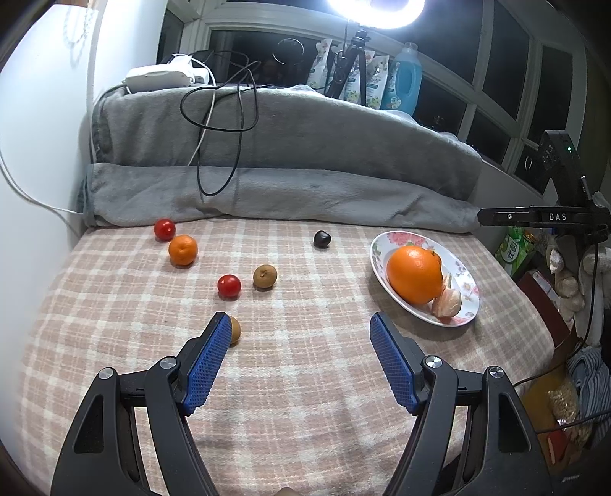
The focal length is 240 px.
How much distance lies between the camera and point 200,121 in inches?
11.55

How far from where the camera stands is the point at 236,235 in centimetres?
32.1

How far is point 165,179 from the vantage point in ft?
1.014

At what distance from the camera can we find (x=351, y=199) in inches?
15.38

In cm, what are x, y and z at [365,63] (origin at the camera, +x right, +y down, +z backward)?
(14.4, -42.5, -38.6)

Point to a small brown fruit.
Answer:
[233,330]

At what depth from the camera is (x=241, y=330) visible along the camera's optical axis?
21.1 cm

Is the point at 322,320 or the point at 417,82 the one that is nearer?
the point at 322,320

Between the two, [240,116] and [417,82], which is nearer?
[240,116]

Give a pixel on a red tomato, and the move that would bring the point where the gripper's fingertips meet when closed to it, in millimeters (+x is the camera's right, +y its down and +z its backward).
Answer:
[229, 285], offset (-73, -2, -100)

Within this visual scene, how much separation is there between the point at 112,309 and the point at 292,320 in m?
0.198

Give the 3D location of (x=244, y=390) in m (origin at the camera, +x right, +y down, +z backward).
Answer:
(-0.046, 0.111, -0.164)

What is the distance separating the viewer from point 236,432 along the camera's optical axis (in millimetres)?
134

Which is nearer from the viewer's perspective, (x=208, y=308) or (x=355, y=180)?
(x=208, y=308)

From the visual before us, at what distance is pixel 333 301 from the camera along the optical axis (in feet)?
0.856

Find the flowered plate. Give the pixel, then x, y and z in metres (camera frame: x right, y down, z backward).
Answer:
(464, 274), at (0.249, 0.033, -0.296)

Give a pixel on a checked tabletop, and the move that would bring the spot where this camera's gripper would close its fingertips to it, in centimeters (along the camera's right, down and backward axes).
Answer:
(306, 381), offset (0.4, 7.5, -4.9)

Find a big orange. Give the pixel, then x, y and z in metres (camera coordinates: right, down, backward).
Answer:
(412, 279), at (0.123, 0.029, -0.237)

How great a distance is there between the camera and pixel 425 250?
0.253m

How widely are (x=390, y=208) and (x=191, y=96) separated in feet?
1.279

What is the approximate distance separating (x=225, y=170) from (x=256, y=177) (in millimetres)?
50

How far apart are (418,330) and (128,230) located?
423 millimetres
